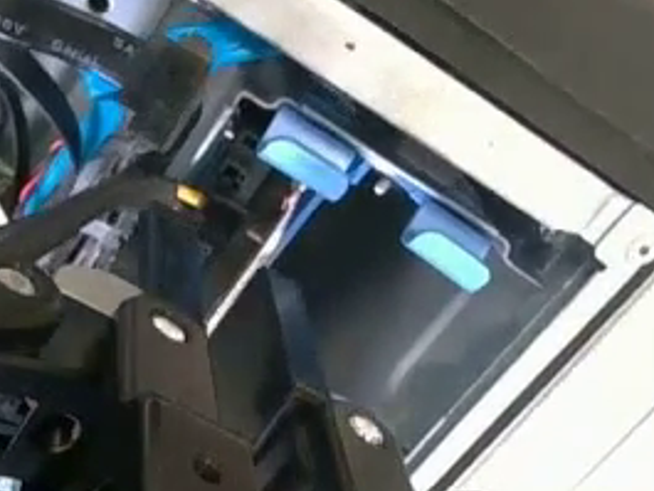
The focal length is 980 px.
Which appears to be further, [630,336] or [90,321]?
[630,336]

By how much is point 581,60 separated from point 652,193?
0.086 ft

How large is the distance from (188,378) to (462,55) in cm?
7.2

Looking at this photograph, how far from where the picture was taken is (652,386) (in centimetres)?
38.4

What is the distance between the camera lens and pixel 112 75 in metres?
0.136

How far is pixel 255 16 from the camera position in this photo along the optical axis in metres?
0.150

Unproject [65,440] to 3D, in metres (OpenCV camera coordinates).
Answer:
(-0.030, 0.022, 0.109)

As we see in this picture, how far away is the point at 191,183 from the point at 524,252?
0.062 meters

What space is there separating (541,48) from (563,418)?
0.842ft

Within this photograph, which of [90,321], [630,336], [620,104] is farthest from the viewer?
[630,336]

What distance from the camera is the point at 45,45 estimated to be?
0.132 meters

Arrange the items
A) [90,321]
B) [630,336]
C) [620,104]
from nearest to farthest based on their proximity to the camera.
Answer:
[90,321] → [620,104] → [630,336]

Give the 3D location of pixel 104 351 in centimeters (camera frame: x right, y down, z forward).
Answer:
(-2.7, 1.3, 11.5)

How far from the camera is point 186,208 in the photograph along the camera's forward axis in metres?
0.173

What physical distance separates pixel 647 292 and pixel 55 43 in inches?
11.16

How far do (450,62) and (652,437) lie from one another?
0.917 ft

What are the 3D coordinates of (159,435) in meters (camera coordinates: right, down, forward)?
(-0.016, 0.019, 0.094)

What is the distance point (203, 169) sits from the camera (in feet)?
0.573

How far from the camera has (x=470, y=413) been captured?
0.188m

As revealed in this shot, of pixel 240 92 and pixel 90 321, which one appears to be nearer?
pixel 90 321

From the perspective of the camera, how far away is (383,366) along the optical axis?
234 mm

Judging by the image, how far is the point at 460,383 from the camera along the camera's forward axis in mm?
199
